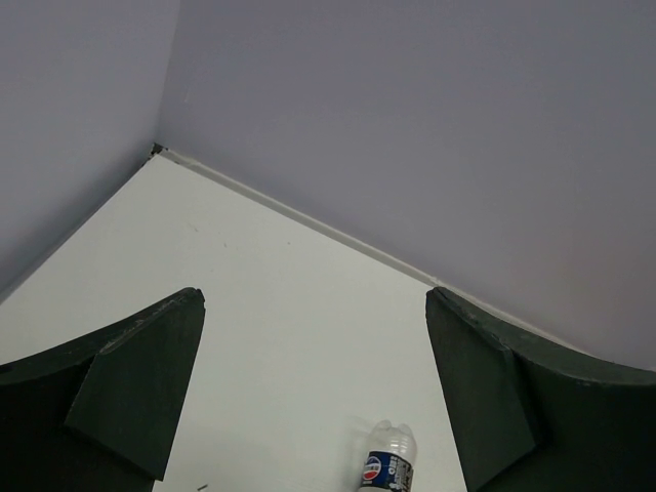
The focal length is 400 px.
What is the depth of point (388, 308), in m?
0.708
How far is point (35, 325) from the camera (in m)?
0.427
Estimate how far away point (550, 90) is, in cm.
58.7
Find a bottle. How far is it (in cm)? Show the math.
Pixel: (393, 446)
Edges: (368, 455), (413, 462)
Size in pixels = √((413 − 368)² + (462 − 455)²) = 46 px
Physical size ≈ 5.4 cm
Depth = focal length × physical size ÷ size in pixels = 400 × 5.4 ÷ 46 = 47.0 cm
